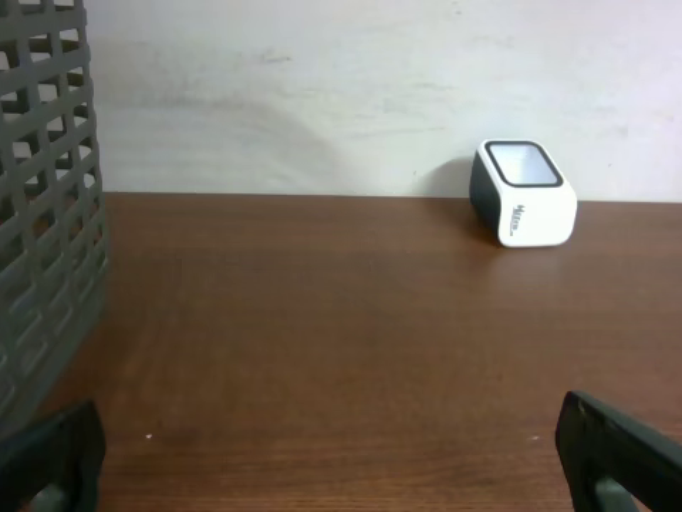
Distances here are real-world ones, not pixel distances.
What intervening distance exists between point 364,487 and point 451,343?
152mm

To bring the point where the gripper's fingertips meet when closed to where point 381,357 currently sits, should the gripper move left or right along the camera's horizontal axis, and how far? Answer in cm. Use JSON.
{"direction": "right", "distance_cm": 3.4}

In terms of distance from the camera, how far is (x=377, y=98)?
1.883ft

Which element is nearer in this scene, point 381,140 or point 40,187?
point 40,187

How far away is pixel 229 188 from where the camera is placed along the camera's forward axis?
62.3 cm

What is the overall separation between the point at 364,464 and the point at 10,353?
21.2cm

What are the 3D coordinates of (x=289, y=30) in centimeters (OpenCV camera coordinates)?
(-6.0, -26.0, 53.1)

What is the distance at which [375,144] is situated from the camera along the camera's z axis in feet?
1.978

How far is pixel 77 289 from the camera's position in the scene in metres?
0.323

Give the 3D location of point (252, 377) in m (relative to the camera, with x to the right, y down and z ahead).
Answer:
(-0.066, 0.090, 0.340)

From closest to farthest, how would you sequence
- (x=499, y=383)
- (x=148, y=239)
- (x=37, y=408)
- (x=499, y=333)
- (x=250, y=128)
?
(x=37, y=408)
(x=499, y=383)
(x=499, y=333)
(x=148, y=239)
(x=250, y=128)

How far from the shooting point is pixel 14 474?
0.070m

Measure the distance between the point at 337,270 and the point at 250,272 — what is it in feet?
0.286

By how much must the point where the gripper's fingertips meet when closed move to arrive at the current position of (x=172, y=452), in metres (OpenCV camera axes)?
(-0.101, 0.087, 0.186)

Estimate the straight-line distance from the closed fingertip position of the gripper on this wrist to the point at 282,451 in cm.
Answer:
21.4

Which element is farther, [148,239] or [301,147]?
[301,147]

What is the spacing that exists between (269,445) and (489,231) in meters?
0.384

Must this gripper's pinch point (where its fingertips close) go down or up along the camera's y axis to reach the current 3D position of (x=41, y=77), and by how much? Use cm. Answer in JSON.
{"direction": "up", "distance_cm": 13.1}

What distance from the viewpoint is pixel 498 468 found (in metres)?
0.285

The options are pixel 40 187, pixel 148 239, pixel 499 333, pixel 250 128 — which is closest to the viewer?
pixel 40 187

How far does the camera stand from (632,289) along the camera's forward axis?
0.468 meters

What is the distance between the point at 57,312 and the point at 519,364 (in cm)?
33.8

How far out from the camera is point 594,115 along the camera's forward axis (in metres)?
0.598

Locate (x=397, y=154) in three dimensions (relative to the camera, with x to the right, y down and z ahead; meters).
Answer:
(0.074, -0.134, 0.611)

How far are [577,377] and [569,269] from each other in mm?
171

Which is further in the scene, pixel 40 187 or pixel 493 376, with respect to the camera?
pixel 493 376

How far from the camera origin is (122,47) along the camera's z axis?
529 mm
